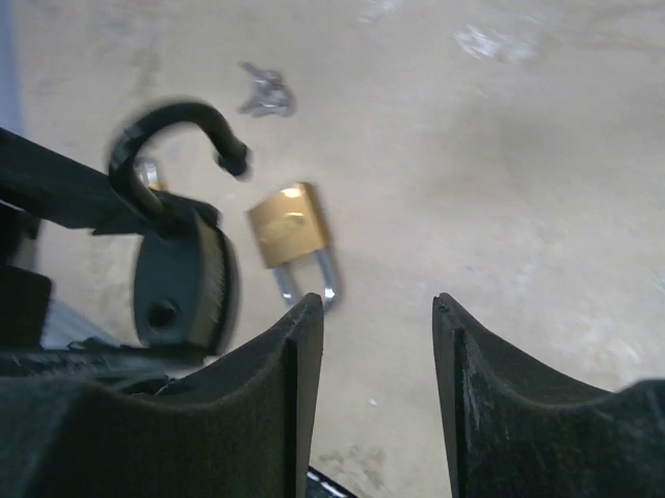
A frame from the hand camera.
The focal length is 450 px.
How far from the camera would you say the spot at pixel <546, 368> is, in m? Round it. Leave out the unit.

0.08

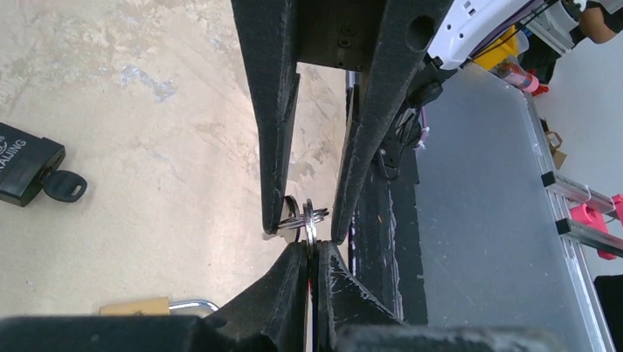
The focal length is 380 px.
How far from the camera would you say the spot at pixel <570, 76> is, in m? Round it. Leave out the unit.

2.62

